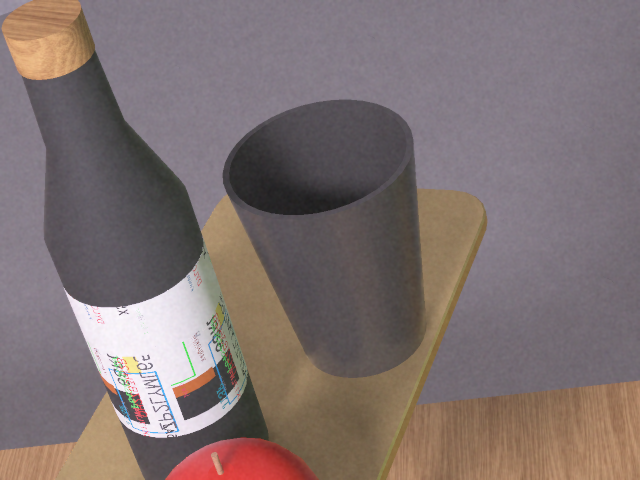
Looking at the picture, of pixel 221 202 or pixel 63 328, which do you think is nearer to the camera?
pixel 221 202

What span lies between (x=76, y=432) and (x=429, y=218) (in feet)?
4.847

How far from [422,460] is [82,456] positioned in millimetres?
399

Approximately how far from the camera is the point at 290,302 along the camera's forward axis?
71.4cm

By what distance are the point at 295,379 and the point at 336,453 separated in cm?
5.4

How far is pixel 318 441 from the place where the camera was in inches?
28.01

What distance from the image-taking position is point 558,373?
2102 millimetres

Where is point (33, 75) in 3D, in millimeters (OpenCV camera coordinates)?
(-104, -60, 580)

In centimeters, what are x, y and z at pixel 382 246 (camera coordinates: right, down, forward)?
(2.7, 0.3, 68.5)

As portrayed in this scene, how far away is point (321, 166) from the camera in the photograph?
74.1 centimetres

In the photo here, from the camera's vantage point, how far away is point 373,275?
69.2cm

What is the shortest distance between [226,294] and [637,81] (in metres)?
1.866

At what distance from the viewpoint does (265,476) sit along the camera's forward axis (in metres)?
0.613

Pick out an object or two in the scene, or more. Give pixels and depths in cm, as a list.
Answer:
- cup (343, 251): 67.7 cm

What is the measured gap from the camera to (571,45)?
268.1cm

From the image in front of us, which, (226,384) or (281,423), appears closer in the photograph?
(226,384)

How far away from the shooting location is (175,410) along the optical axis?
666mm

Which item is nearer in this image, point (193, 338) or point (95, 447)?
point (193, 338)
